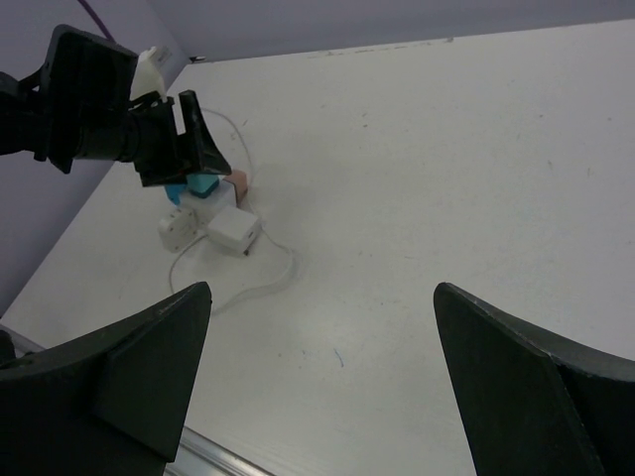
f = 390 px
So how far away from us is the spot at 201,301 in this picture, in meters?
0.139 meters

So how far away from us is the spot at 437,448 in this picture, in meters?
0.362 meters

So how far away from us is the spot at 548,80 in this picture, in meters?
0.532 meters

